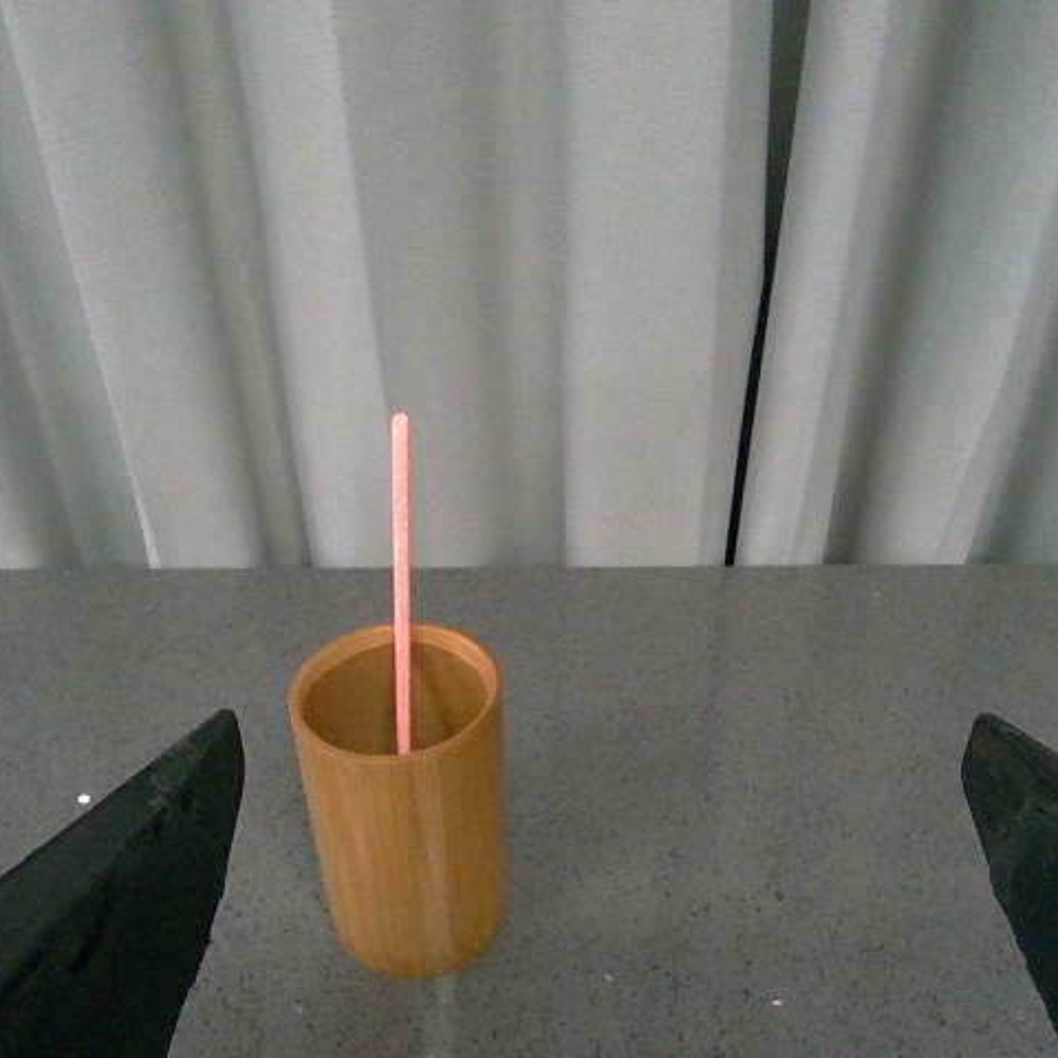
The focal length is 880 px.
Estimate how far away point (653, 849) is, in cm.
42.5
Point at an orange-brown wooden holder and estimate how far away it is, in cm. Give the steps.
Location: (408, 827)
Opposite edges: (310, 803), (504, 797)
Size in the image = sqrt((504 - 310)^2 + (803 - 797)^2) = 194 px
Physical size: about 7.4 cm
Distance = focal length * physical size / size in the image = 880 * 7.4 / 194 = 33.6 cm
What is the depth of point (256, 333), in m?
0.606
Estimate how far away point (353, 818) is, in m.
0.318
